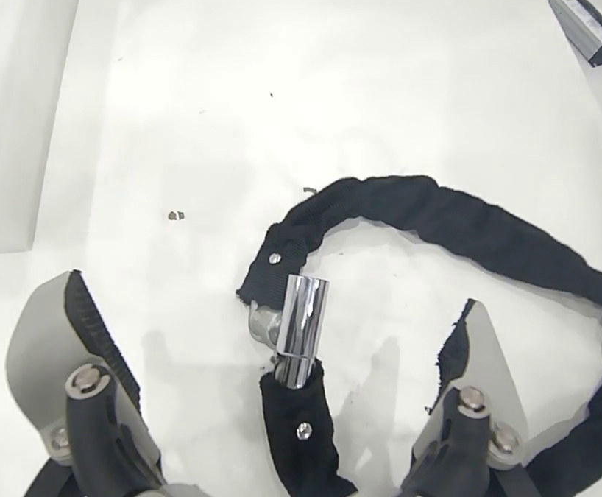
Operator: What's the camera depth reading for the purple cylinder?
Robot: This image doesn't seem to have a purple cylinder in it.
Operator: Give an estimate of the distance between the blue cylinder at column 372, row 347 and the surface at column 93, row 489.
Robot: There isn't a blue cylinder in this view.
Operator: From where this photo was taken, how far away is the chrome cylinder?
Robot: That's 14.5 cm.
